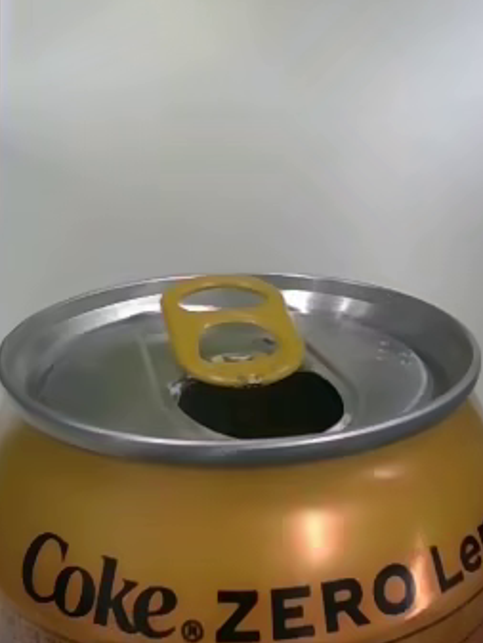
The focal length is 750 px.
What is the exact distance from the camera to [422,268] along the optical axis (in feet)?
1.43

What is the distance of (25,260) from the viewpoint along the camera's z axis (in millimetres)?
385

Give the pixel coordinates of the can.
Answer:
(237, 596)

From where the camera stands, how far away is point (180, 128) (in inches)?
17.45

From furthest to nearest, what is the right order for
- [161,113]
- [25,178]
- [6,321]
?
1. [161,113]
2. [25,178]
3. [6,321]

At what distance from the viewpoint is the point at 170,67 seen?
0.46 meters

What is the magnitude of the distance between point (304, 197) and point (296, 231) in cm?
2.5

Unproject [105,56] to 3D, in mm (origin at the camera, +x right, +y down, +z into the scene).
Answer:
(-80, -157, 456)

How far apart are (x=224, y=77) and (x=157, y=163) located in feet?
0.26

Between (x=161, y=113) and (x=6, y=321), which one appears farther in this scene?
(x=161, y=113)

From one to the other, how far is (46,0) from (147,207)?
15.6 cm

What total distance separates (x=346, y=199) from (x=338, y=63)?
106 mm

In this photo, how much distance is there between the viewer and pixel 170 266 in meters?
0.40

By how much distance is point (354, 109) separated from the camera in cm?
47.9

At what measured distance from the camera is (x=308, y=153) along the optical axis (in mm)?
455

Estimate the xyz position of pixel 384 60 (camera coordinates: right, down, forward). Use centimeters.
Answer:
(9.4, -17.2, 50.4)

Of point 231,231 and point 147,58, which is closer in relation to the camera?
point 231,231

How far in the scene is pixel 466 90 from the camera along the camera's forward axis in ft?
1.67
